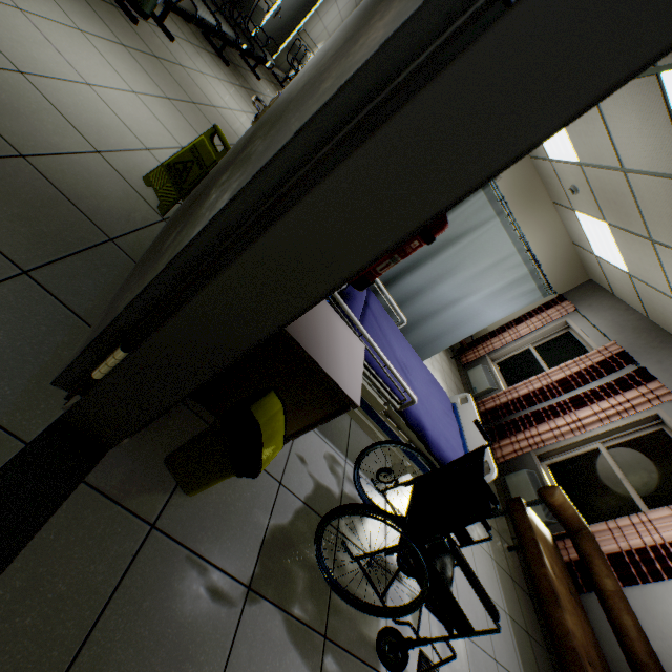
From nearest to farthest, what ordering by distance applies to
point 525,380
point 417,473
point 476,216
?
point 417,473 → point 476,216 → point 525,380

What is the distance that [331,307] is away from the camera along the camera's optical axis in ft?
5.98

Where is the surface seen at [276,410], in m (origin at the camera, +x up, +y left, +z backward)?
(-0.29, 0.23, -1.32)

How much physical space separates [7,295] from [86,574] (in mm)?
1023

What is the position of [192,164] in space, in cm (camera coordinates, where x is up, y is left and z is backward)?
(109, 91, -213)

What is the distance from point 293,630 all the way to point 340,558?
0.49 m

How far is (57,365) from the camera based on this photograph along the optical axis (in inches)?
49.9

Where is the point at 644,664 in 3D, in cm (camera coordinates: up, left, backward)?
(-281, -264, -288)

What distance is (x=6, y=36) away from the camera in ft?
6.31

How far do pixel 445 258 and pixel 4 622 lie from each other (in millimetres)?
3375

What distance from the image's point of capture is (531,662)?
3.16 metres

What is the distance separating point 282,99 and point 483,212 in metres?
2.17

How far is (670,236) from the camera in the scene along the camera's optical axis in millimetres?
3762

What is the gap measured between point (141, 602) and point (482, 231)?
332cm

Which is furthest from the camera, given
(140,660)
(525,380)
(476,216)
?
(525,380)

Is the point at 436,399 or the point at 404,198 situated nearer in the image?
the point at 404,198

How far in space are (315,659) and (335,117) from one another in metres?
2.04

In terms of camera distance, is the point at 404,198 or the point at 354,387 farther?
the point at 354,387

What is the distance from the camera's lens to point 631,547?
3.64 m

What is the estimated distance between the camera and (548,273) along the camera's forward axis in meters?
7.35

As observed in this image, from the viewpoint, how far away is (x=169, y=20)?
4316 millimetres

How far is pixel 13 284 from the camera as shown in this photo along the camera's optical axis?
4.23 ft
